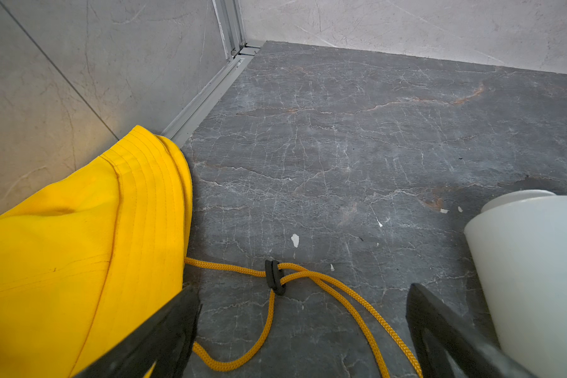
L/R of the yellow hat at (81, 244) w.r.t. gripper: Left.
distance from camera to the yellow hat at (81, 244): 14.5 cm.
